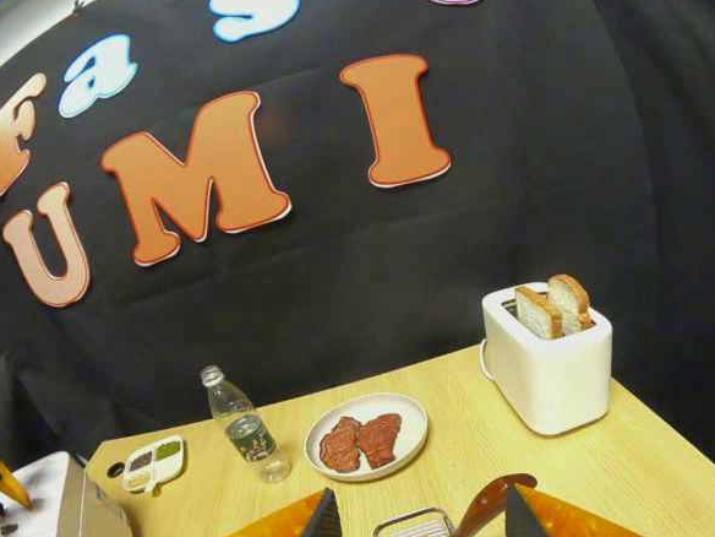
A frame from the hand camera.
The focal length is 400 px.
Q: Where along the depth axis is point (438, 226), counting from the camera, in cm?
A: 76.6
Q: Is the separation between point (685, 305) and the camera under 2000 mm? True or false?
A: True.
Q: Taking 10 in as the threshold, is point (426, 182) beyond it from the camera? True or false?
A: True.
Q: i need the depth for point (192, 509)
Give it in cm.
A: 47.8
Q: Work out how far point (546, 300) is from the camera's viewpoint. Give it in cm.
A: 45.1
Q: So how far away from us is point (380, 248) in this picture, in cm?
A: 77.4
